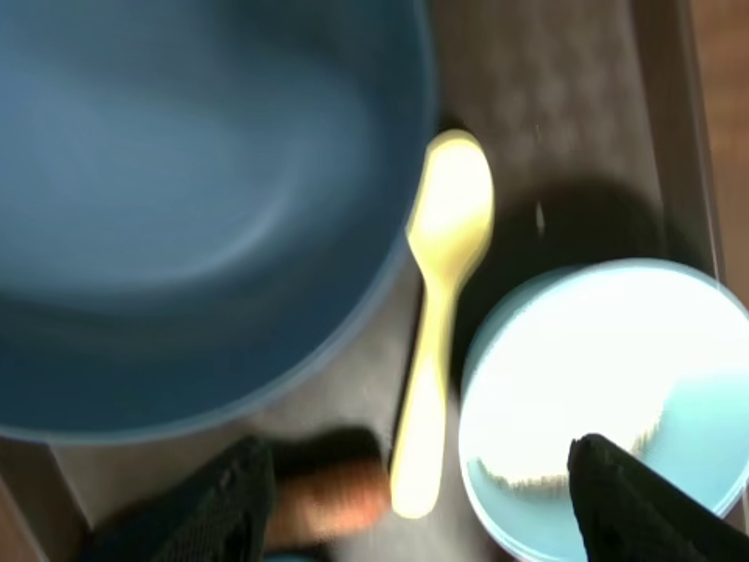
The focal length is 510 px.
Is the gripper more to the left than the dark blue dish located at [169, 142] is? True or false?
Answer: false
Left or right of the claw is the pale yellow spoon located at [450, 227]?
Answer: right
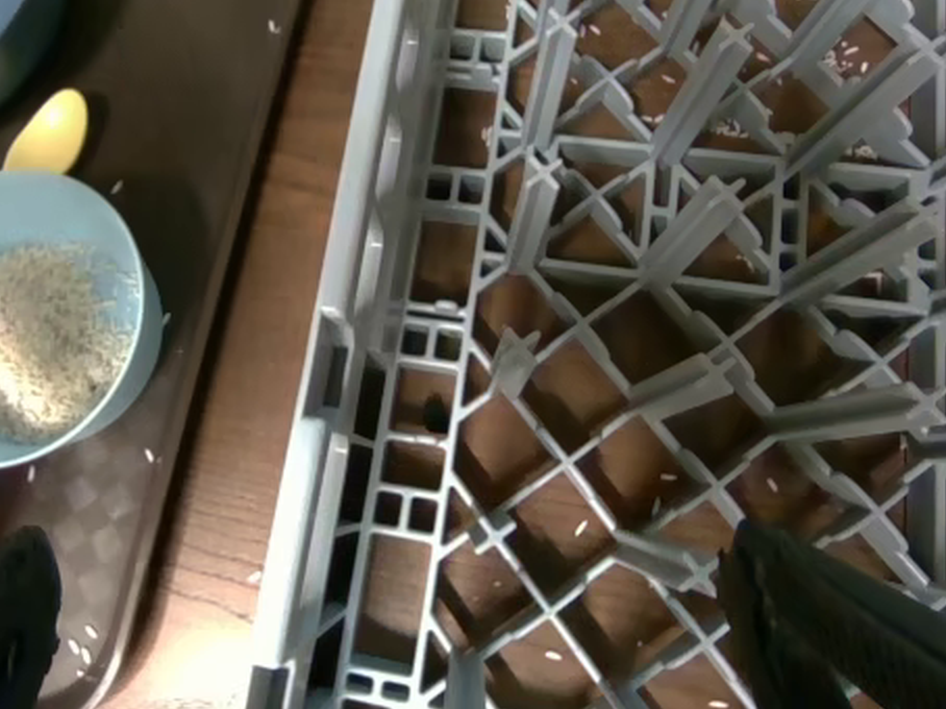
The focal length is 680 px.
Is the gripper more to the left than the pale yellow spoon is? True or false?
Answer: false
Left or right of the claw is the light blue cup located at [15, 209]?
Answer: left
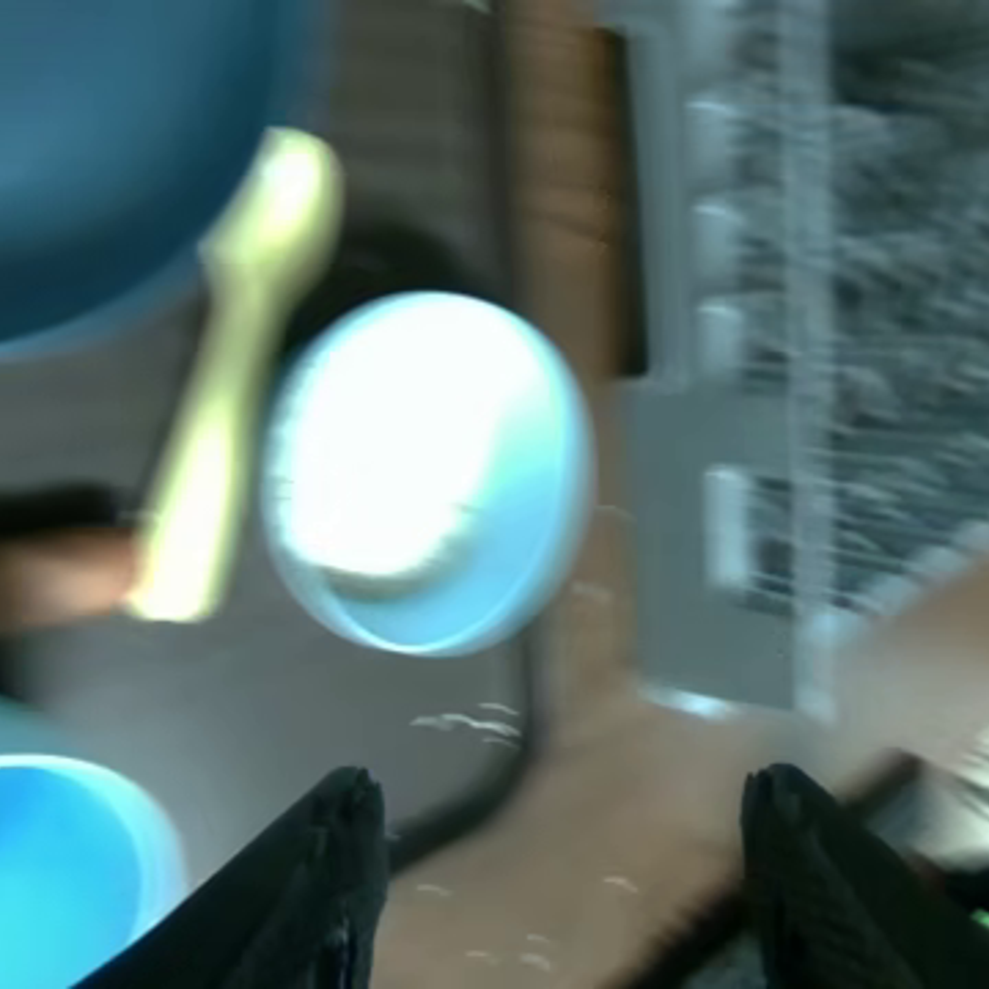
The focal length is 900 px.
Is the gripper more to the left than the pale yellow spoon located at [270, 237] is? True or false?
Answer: false
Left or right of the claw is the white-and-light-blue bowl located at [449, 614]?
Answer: left
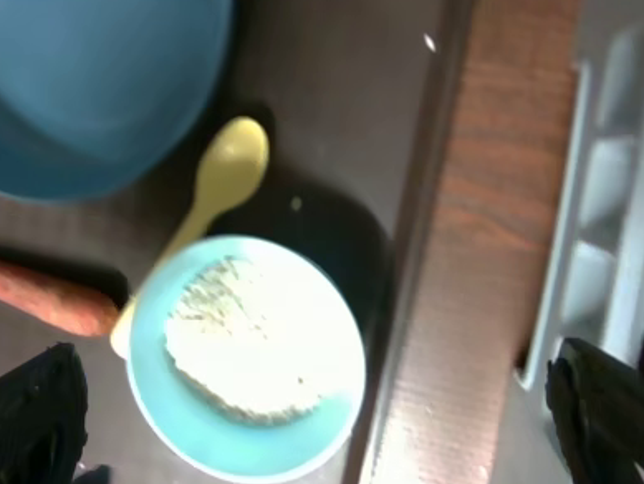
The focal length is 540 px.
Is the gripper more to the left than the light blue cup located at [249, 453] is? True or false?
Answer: false
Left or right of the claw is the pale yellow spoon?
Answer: left
